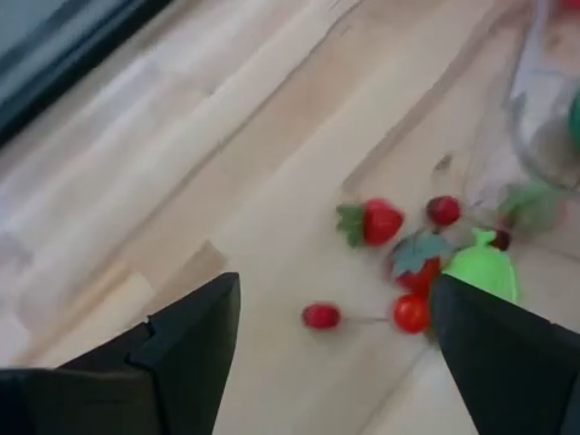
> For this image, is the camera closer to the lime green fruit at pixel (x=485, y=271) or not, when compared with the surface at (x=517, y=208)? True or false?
true
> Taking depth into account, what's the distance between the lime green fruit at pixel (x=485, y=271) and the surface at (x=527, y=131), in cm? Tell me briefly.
~13.4 cm
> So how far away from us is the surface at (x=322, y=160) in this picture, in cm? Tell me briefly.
Close to 30.4 cm.
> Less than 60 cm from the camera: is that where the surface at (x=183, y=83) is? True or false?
true
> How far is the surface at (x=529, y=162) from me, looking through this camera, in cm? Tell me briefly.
Depth: 28.9 cm.
